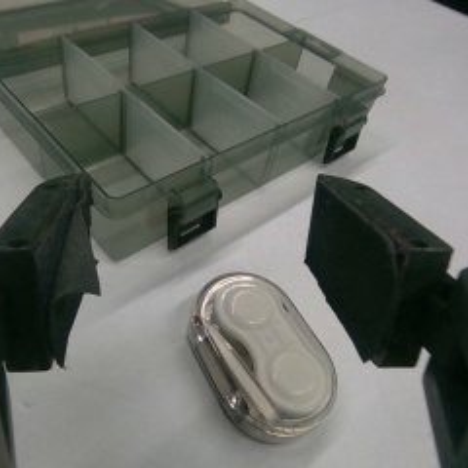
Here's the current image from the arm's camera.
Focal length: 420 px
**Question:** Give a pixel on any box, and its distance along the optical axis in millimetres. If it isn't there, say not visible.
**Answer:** (176, 100), 238 mm

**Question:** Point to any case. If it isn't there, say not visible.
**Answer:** (264, 359)

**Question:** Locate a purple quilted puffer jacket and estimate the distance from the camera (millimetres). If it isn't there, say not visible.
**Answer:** not visible

